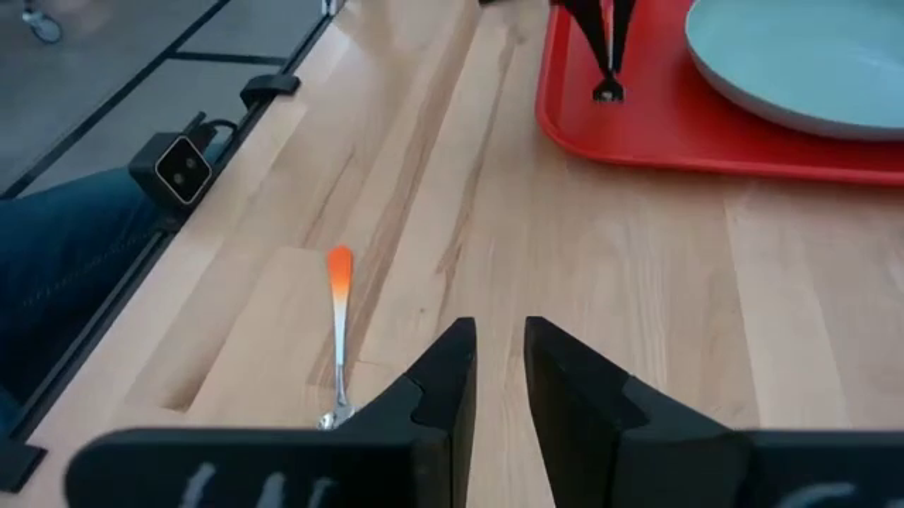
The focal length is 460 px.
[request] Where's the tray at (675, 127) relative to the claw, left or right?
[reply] Right.
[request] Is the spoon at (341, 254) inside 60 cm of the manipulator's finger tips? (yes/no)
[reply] yes
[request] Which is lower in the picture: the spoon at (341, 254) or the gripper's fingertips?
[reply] In the picture, the gripper's fingertips appear lower than the spoon at (341, 254).
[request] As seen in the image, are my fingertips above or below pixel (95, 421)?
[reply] In the image, the fingertips are above pixel (95, 421).
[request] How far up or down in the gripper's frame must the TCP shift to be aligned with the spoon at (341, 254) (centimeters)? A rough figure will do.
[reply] It's 6 cm down in the gripper's frame.
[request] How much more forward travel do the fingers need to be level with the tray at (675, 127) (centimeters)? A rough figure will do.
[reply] Around 30 cm forward.
